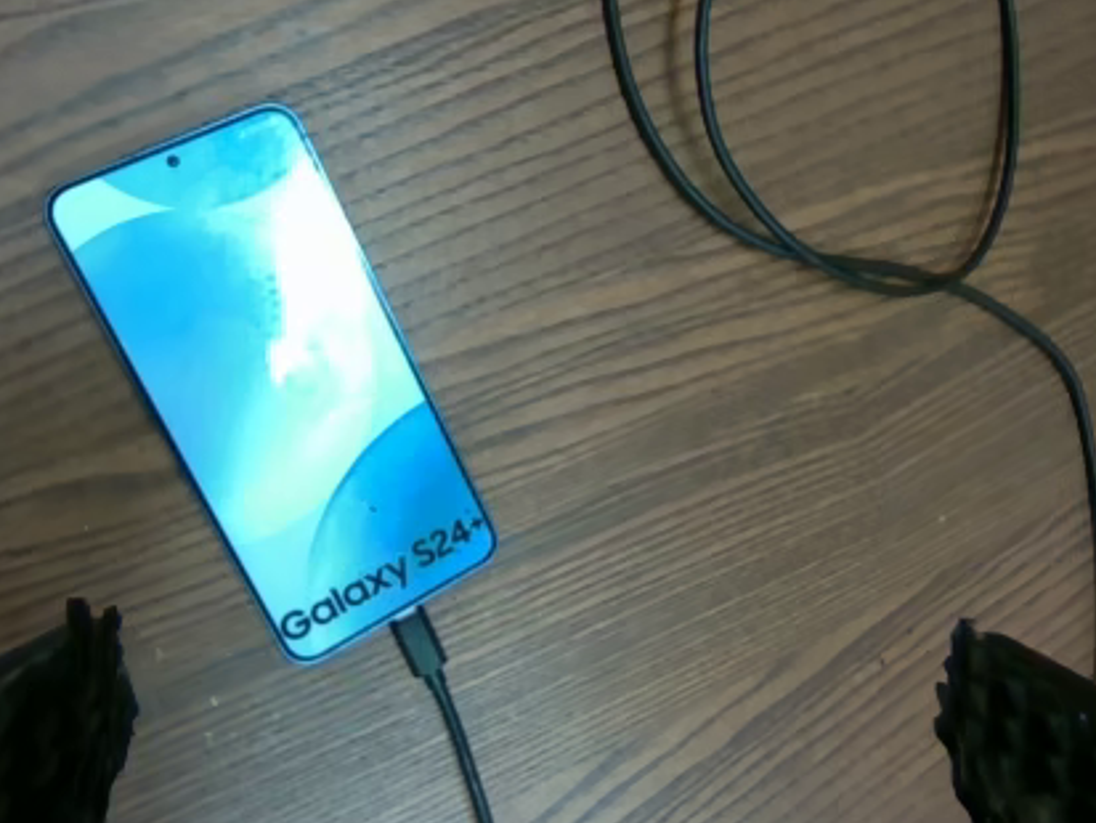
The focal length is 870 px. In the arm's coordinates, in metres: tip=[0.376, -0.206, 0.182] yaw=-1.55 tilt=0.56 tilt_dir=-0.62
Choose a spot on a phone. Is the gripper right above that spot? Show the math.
Phone: pixel (208, 242)
Where the gripper would land: (334, 461)
Error right in the image ≈ -0.037 m
Error up in the image ≈ 0.065 m
Image right, in the arm's axes = (cos(yaw), sin(yaw)) = (cos(-1.55), sin(-1.55)) = (0.021, -1.000)
Image up, in the arm's axes = (-sin(yaw), cos(yaw)) = (1.000, 0.021)
Move = error right × image right + error up × image up = -0.037 × (0.021, -1.000) + 0.065 × (1.000, 0.021) = (0.064, 0.038) m
Goal = tip + move = (0.376, -0.206) + (0.064, 0.038) = (0.440, -0.168) m
Length of the move = √(0.064² + 0.038²) = 0.074 m
Lined up (within 0.02 m)? 0.074 ≥ 0.02, so no
